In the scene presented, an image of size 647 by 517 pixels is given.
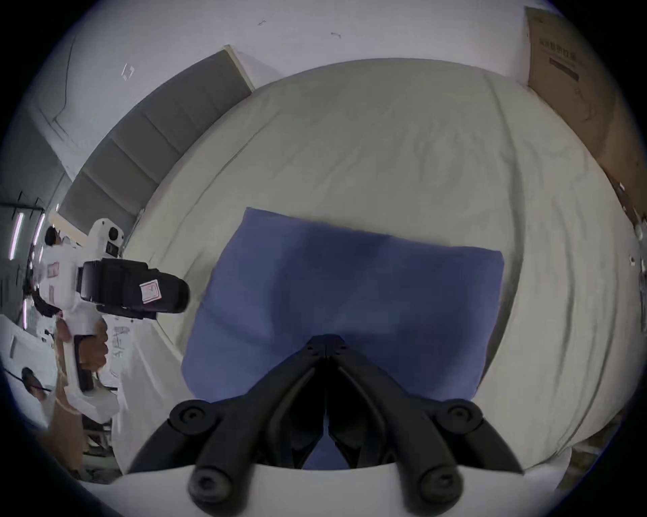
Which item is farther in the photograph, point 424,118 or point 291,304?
point 424,118

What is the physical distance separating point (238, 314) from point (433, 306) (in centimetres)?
18.6

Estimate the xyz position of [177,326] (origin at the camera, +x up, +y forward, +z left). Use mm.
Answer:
(-90, 195, 194)

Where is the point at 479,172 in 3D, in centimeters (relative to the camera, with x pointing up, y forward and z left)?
(9.8, 15.5, -17.7)

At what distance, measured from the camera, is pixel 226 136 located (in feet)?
1.455

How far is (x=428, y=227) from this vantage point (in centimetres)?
15.2

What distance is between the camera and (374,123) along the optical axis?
24.3 cm

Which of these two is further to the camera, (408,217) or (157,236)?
(157,236)

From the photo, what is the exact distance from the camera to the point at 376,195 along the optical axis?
18.3 centimetres

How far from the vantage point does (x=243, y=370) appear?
6.18 inches

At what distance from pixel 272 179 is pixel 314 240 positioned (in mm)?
134

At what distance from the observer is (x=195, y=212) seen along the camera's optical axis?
0.954 feet

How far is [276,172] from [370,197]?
0.150 metres

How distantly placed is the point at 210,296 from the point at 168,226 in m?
0.258

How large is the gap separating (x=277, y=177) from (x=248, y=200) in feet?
0.171

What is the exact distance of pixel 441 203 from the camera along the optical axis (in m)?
0.156

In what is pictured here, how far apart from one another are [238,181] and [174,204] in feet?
0.780

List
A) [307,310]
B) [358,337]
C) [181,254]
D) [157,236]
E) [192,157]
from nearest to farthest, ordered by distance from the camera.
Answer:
1. [358,337]
2. [307,310]
3. [181,254]
4. [157,236]
5. [192,157]

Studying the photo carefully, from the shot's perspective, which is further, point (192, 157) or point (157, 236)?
point (192, 157)

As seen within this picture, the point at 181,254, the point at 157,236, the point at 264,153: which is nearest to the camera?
the point at 181,254

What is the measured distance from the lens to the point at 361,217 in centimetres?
17.7

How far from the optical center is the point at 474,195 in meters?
0.148

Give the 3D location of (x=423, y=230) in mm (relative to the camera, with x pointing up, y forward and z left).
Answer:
(25, 152, -87)
